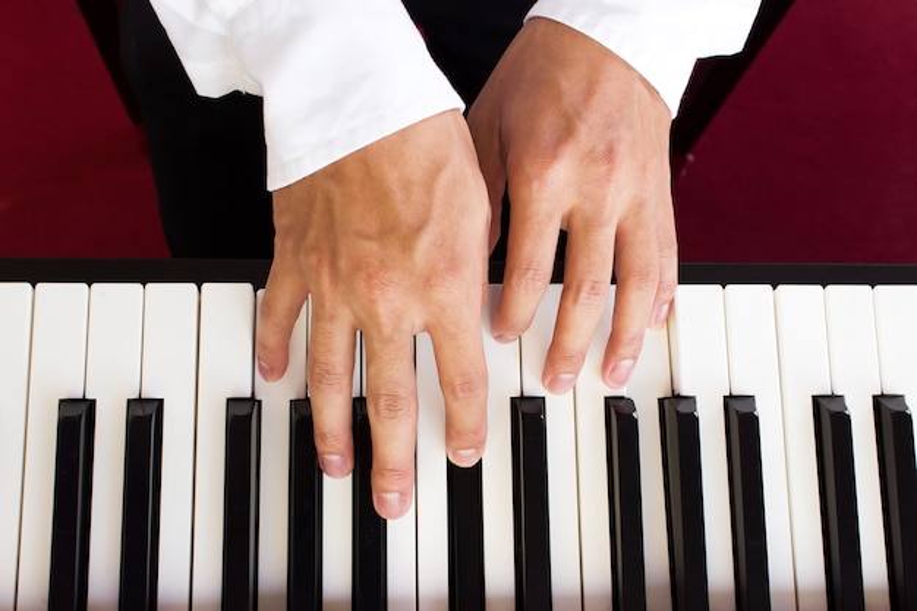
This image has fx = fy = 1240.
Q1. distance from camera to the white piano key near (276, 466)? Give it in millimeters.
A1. 520 millimetres.

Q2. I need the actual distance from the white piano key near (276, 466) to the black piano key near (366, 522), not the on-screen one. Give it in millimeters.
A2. 45 millimetres.

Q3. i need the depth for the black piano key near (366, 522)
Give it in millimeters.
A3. 513 millimetres.

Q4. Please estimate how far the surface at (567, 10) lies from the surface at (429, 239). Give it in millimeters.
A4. 132 millimetres.

